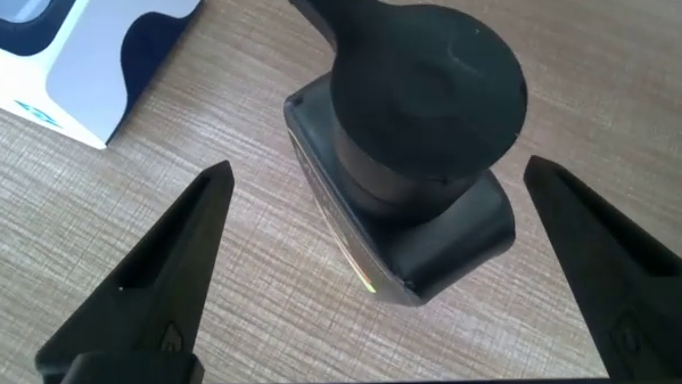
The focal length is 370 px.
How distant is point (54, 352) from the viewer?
0.208ft

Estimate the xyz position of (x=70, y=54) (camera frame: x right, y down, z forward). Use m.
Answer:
(-0.113, -0.057, 0.155)

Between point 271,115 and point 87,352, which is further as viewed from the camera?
point 271,115

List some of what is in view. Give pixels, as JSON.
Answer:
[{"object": "bottle", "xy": [407, 214]}, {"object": "round black cap", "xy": [428, 79]}]

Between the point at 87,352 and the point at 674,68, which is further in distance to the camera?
the point at 674,68

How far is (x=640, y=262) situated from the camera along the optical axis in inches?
3.07

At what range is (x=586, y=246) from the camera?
0.090 m

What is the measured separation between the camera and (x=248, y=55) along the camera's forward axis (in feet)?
0.715

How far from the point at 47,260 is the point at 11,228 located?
1.01 inches

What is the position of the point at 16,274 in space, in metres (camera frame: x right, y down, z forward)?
(-0.154, 0.039, 0.178)

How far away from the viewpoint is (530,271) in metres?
0.183

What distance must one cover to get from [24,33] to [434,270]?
0.180 meters

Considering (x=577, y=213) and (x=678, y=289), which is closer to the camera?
(x=678, y=289)

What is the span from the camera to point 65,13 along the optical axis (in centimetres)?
15.1

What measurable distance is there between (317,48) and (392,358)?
17.4 centimetres

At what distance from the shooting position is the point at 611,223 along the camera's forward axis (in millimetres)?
86

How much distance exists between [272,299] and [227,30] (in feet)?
0.522

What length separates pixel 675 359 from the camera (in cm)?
6.4
